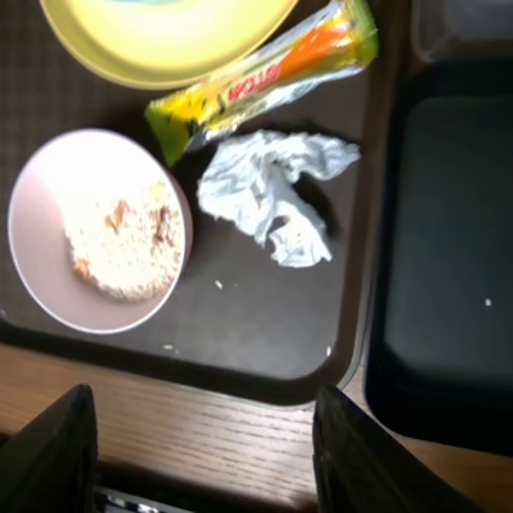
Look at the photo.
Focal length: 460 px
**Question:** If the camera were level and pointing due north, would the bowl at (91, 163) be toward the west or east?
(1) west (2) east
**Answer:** (1)

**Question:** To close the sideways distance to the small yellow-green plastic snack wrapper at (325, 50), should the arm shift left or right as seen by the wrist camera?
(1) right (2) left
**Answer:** (1)

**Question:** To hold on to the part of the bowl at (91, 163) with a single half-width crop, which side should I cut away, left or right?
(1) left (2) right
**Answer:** (2)

